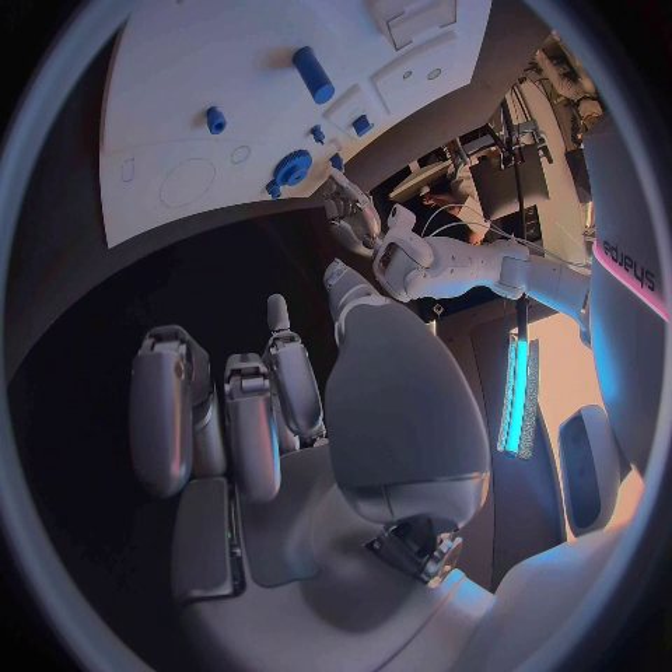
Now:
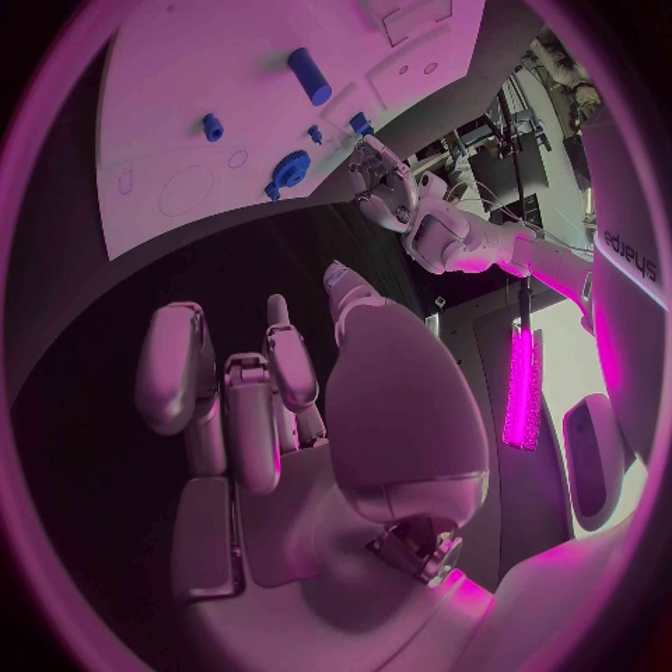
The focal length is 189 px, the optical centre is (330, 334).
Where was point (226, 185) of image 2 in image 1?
[227, 180]
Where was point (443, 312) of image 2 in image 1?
[440, 320]
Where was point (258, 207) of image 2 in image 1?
[258, 205]
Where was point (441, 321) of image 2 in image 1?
[438, 328]
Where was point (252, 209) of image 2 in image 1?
[253, 206]
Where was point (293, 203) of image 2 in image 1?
[293, 203]
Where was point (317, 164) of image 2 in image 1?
[318, 165]
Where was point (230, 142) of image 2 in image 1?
[232, 136]
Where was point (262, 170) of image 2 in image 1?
[264, 167]
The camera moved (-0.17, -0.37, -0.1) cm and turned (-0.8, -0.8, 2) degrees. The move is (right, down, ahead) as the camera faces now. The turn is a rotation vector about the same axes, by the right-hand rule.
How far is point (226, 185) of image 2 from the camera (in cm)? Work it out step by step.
Same point in image 1: (227, 180)
Lens distortion: too large to triangulate
Depth ≈ 18.5 cm
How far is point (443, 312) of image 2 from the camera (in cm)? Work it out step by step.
Same point in image 1: (440, 320)
Lens distortion: too large to triangulate
Depth ≈ 246.9 cm
